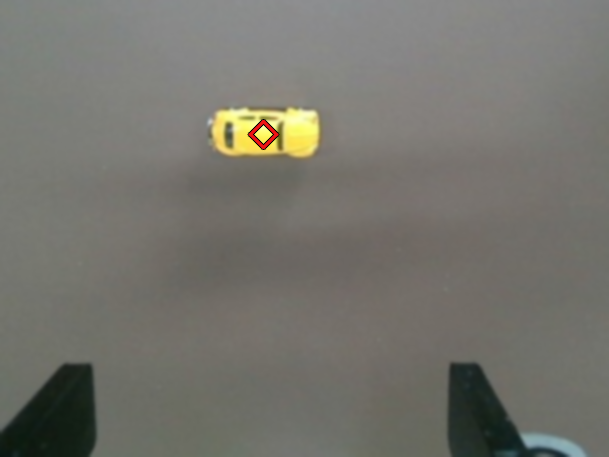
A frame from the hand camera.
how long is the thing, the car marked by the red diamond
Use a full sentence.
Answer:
In real life, the car marked by the red diamond is about 110 mm long.
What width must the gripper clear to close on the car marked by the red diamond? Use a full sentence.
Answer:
Measured across, the car marked by the red diamond comes to 46 mm.
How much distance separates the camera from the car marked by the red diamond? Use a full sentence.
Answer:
The range from the camera to the car marked by the red diamond is 579 mm.
